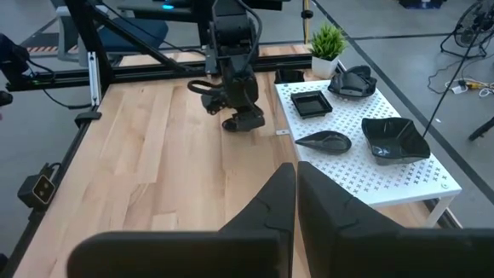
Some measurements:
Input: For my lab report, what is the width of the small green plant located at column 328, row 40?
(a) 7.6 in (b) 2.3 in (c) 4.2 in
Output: c
